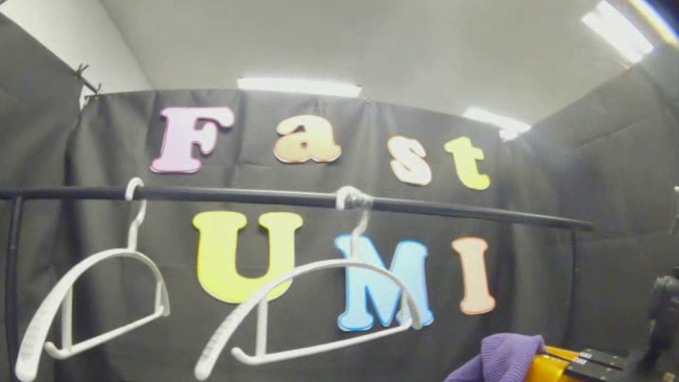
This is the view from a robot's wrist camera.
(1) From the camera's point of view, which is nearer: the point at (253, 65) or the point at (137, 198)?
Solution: point at (137, 198)
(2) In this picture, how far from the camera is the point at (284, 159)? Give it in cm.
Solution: 116.2
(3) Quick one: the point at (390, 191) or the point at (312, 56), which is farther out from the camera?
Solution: point at (312, 56)
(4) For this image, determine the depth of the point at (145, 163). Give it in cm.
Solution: 101.9
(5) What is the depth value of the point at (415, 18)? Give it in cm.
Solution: 214.8
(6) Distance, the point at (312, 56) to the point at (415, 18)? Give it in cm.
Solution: 99.5
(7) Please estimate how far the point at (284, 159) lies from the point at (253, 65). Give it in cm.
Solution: 205.7
